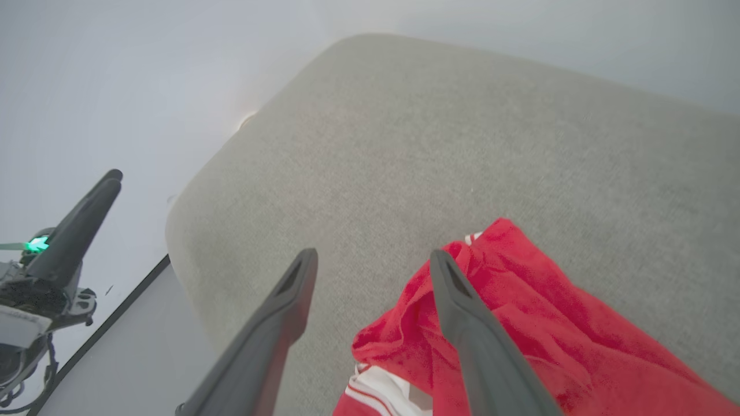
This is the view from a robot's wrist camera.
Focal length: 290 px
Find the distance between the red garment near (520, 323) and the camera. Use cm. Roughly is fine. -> Depth: 17 centimetres.
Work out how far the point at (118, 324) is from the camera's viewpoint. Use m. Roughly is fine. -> The point at (118, 324) sits about 1.01 metres away.
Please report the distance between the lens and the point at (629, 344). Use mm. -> Depth: 168 millimetres.
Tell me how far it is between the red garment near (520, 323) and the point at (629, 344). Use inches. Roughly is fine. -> Close to 3 inches.
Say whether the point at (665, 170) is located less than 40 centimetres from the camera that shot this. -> yes
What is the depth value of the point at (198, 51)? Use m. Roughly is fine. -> Roughly 0.74 metres.
